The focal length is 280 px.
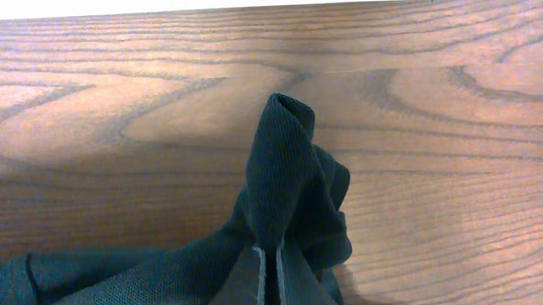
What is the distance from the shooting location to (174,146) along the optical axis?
0.227 meters

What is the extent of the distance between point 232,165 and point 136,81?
0.109m

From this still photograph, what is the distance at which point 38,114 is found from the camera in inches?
8.93

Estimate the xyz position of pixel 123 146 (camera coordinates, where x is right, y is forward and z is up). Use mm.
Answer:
(-120, 226, 4)

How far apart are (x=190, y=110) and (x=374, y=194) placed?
0.552 feet

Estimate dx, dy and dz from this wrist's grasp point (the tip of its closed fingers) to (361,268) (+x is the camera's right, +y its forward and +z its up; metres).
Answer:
(0.075, 0.127, -0.060)

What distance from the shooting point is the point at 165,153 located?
22.6 cm

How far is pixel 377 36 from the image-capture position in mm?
240

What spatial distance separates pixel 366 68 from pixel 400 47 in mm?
36

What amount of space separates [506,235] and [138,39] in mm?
351

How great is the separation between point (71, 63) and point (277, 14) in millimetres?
181

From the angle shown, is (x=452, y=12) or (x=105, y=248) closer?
(x=105, y=248)

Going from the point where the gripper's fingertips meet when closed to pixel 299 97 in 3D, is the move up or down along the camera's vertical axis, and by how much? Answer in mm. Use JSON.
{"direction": "up", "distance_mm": 80}

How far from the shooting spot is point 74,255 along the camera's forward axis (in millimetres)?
214

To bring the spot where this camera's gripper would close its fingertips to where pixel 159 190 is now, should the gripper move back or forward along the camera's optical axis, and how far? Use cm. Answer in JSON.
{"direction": "forward", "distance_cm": 12.9}

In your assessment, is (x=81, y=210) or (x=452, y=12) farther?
(x=452, y=12)

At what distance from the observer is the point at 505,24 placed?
244 mm

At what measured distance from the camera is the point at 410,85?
0.237 m

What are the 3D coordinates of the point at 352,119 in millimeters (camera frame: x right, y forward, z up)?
(71, 233, 26)

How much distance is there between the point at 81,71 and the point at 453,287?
1.171 feet

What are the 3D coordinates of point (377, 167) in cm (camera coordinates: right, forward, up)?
(9.0, 23.0, -1.4)

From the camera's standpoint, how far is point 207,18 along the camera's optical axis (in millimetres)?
237

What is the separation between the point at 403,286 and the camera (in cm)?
22.1

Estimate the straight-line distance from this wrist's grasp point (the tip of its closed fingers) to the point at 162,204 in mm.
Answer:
154
